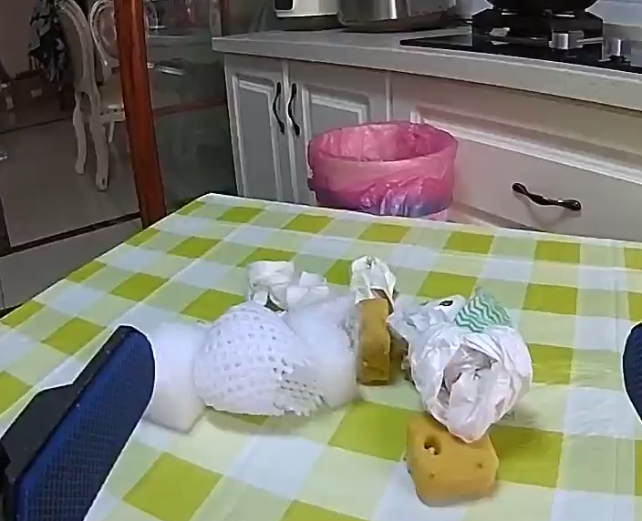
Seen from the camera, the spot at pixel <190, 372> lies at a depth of 16.8 inches.
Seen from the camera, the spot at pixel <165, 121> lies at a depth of 69.4 inches.
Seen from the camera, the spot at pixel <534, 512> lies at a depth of 13.0 inches.
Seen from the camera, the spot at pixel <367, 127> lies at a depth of 38.8 inches.
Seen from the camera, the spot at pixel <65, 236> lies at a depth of 91.9 inches.
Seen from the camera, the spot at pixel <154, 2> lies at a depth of 62.5 inches.
